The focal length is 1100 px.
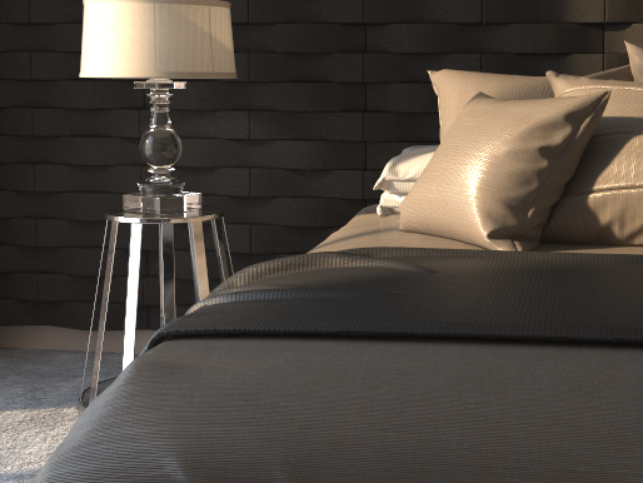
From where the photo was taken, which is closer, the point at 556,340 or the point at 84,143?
the point at 556,340

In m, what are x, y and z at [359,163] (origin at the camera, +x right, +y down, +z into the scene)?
(0.13, -0.27, 3.79)

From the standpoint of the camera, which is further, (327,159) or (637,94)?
(327,159)

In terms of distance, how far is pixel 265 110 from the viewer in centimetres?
383

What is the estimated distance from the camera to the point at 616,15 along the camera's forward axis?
3.47 m

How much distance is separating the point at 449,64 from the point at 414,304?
6.10 feet

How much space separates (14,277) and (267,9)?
1.36m

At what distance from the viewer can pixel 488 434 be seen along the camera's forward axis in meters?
1.58

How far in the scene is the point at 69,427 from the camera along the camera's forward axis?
3.30 m

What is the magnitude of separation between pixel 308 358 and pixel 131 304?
5.17 feet

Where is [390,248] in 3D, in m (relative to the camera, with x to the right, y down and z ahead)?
(0.15, 0.01, 2.40)

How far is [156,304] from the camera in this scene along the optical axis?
4.00 meters

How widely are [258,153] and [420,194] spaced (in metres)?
1.24

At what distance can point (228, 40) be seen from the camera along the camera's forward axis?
330 centimetres

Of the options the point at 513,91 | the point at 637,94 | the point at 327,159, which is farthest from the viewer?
the point at 327,159

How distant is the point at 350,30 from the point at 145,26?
841mm

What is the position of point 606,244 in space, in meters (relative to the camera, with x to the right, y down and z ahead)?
(0.69, 0.01, 2.62)

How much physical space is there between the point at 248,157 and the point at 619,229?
165cm

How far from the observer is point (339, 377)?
1720 millimetres

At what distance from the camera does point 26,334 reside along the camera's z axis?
4231 millimetres

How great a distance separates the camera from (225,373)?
1.77 m

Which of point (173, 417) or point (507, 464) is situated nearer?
point (507, 464)

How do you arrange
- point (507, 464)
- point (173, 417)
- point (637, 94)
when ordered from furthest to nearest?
point (637, 94), point (173, 417), point (507, 464)
